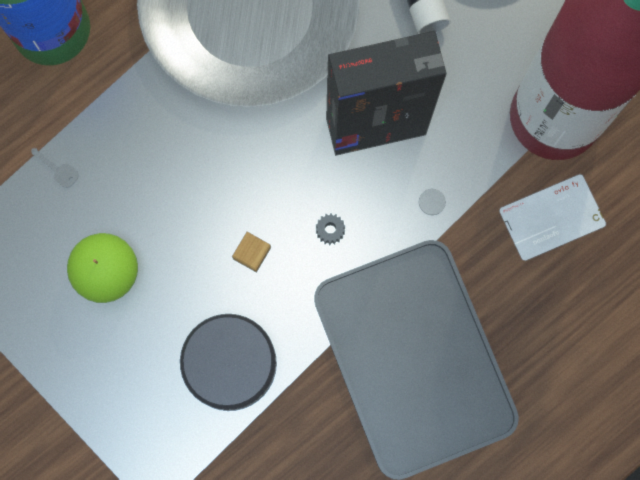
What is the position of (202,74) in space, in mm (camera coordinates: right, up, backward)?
(-111, 156, -1094)

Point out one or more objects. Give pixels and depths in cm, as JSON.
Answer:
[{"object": "card", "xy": [552, 217], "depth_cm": 108.2}, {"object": "can", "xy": [228, 362], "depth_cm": 102.1}]

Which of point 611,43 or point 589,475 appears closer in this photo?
point 611,43

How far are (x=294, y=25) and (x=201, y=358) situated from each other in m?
0.333

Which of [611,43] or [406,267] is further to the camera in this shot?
[406,267]

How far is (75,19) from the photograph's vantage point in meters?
1.059

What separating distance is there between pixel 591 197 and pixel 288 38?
32.4 centimetres

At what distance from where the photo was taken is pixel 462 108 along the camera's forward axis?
110.2 centimetres

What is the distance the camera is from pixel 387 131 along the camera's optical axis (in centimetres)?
105.1

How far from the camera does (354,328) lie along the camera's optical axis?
1059mm

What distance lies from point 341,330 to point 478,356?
0.127 m

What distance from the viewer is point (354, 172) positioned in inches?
42.91

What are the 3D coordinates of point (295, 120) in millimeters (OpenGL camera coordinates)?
(-23, 113, -1099)

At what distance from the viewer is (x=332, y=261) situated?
1074mm

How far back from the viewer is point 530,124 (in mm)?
1040

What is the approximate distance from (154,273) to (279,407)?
16.9cm

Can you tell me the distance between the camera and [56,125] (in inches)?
43.22

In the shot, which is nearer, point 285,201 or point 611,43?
point 611,43
